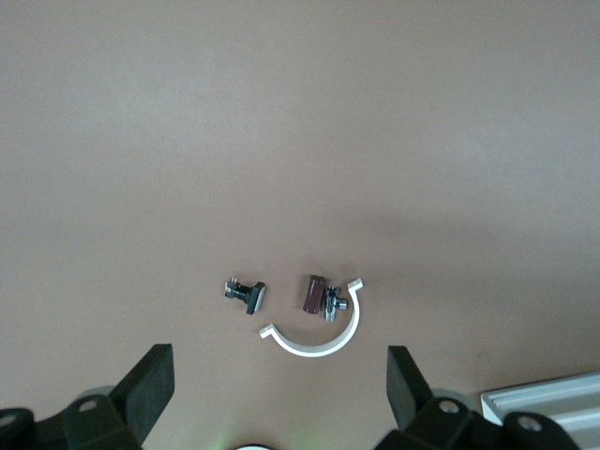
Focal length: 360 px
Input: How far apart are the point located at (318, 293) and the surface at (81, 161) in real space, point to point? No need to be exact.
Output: 45 cm
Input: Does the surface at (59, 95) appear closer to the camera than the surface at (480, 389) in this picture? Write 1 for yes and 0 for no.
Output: 1
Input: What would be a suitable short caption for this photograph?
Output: Small parts lying before a robotic gripper
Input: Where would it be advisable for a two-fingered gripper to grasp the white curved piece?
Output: Across its thin curved band
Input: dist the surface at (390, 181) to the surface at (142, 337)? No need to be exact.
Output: 52 cm
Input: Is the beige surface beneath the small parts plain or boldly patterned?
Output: Plain
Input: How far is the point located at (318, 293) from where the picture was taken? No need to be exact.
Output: 61 cm
